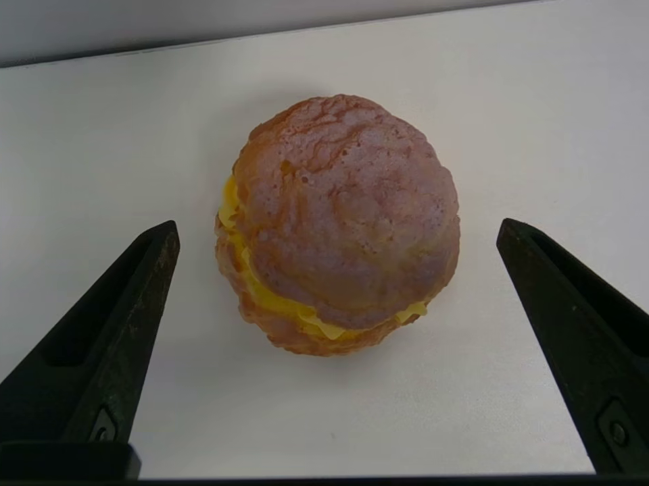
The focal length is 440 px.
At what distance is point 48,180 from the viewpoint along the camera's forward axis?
0.177 m

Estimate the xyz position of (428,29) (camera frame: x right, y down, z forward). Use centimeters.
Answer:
(3.9, -8.1, 16.7)

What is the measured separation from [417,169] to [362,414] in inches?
3.98

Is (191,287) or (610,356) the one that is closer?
(610,356)

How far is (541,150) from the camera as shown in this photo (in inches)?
6.43

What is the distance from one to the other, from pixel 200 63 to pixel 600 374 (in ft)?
0.547

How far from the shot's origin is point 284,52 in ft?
0.560

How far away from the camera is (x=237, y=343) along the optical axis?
170mm

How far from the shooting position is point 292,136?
114 mm

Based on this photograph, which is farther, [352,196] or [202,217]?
[202,217]

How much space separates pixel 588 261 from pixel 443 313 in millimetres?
55

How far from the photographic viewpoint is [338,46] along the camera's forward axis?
16.9 cm

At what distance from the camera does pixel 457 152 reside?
0.543 ft

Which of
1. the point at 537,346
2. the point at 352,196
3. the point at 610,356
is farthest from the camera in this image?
the point at 537,346

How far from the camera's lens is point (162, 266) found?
0.108 m

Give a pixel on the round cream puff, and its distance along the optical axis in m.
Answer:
[346, 217], 0.105 m

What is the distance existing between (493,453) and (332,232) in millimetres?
115

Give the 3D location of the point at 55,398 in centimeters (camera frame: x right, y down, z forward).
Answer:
(-4.2, 2.4, 6.5)
